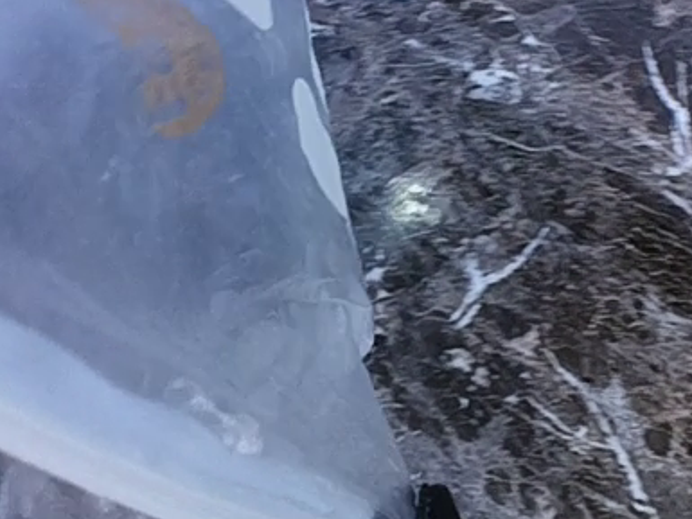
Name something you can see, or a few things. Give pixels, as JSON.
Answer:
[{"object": "strip", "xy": [128, 457]}]

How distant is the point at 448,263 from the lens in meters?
0.329

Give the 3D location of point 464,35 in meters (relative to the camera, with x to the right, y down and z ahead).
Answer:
(0.071, -0.136, 0.351)

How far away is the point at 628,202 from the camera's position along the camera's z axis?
29.6 centimetres

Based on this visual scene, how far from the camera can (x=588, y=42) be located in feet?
1.049

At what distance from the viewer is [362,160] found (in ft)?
1.184

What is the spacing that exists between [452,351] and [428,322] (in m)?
0.020

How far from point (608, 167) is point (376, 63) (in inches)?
6.18

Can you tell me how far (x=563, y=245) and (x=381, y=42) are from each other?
17.2 centimetres

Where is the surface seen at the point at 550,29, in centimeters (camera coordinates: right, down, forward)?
(12.0, -13.5, 33.1)

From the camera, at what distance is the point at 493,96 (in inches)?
13.25

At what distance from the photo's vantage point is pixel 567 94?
1.050ft

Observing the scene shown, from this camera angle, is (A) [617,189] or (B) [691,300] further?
(A) [617,189]

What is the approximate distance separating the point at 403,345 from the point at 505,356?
0.056 metres

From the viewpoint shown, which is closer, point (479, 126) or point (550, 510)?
point (550, 510)

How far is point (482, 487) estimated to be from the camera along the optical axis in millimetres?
298

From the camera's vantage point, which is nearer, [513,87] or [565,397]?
[565,397]

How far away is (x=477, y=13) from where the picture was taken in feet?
1.152
